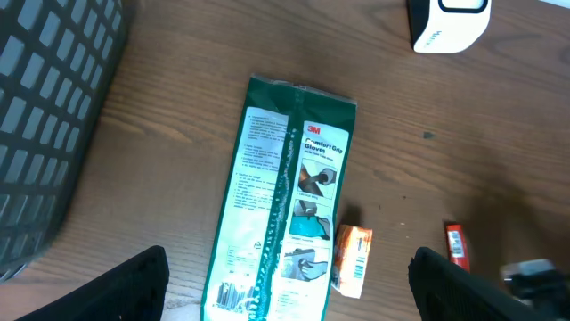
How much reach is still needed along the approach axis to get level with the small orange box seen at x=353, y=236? About 18.2 cm along the axis.
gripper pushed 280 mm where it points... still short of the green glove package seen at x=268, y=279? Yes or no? no
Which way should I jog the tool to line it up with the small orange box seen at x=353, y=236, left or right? Right.
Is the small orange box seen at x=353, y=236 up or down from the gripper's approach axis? Move down.
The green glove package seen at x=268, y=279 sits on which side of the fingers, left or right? Left, as far as I can tell.
